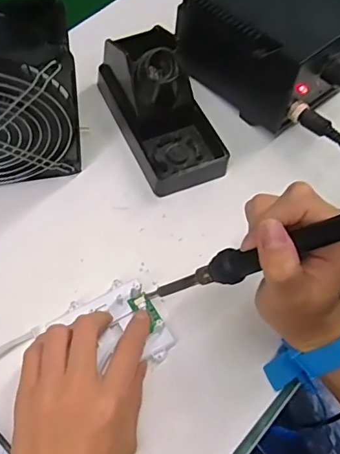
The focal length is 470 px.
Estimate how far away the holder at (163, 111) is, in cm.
42.8
